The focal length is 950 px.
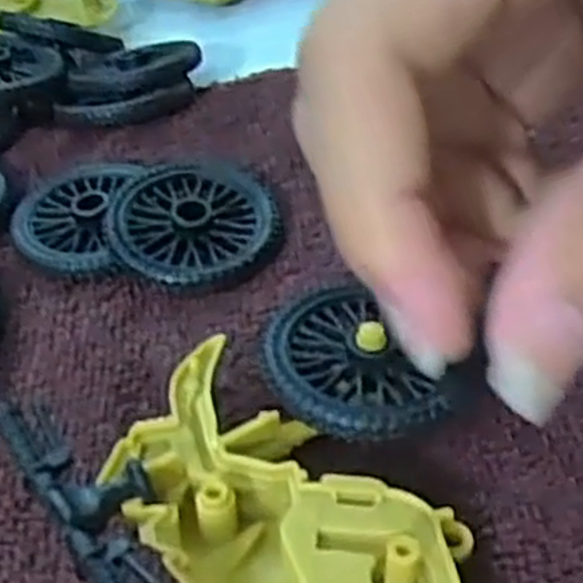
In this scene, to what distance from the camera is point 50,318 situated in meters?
0.205

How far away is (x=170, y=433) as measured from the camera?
0.159 metres

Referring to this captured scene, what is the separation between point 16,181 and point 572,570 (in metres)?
0.169

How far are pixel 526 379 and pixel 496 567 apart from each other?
35 mm

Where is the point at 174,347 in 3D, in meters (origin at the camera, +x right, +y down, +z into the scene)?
(-0.024, 0.011, 0.194)

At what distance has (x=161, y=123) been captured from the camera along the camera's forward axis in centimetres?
25.5

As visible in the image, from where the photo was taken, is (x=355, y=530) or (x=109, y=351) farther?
(x=109, y=351)

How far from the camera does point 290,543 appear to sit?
142 millimetres

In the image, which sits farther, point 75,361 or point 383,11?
point 75,361

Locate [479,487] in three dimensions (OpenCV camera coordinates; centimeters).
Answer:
(3.1, 3.2, 15.6)

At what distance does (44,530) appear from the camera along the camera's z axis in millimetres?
161

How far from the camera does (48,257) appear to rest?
21.5 centimetres

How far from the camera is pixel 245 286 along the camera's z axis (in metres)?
0.204

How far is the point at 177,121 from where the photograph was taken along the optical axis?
25.6cm

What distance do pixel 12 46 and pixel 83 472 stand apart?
0.509 feet

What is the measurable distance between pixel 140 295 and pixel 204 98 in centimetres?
8.1

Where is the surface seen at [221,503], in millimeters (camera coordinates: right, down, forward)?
(-11, 32, 145)

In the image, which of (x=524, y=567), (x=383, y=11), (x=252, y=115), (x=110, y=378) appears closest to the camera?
(x=383, y=11)

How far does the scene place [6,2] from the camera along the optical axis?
0.329 meters

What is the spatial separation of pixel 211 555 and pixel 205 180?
102 mm

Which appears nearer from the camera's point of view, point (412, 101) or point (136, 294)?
point (412, 101)

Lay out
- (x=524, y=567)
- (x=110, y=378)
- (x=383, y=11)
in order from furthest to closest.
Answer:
(x=110, y=378) → (x=524, y=567) → (x=383, y=11)

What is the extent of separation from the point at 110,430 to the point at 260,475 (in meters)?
0.039
